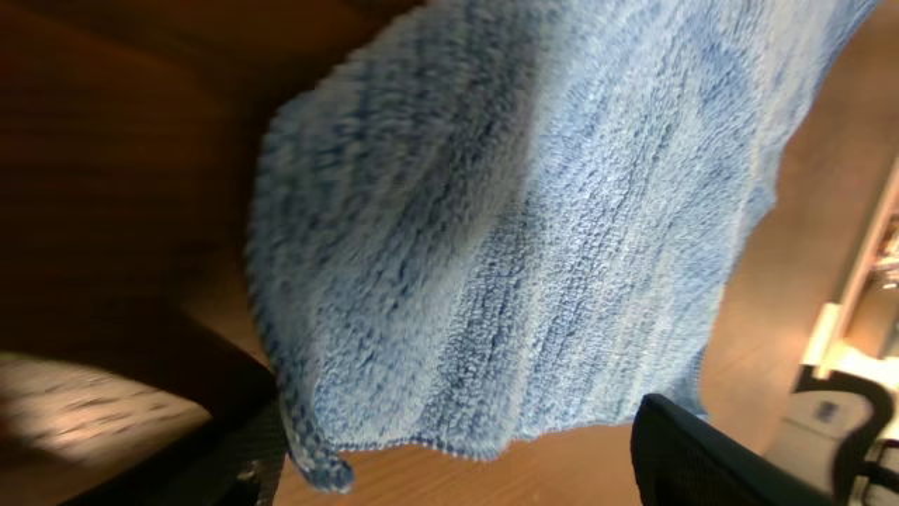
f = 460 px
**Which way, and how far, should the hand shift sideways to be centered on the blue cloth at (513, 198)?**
right: 1.7 centimetres

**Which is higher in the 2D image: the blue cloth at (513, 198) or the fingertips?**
the blue cloth at (513, 198)

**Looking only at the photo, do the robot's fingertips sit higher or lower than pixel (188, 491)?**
higher

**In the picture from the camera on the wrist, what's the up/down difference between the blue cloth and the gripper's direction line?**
up: 3.1 centimetres

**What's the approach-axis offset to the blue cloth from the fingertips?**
4.7 centimetres

